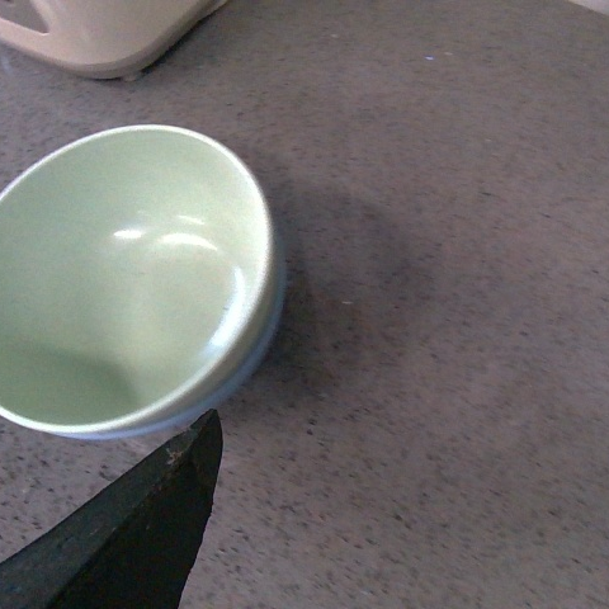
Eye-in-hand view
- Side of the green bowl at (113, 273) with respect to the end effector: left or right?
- left
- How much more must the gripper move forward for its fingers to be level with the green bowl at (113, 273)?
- 6.3 inches
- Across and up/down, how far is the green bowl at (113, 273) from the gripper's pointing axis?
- left: 5.8 inches, then down: 1.8 inches
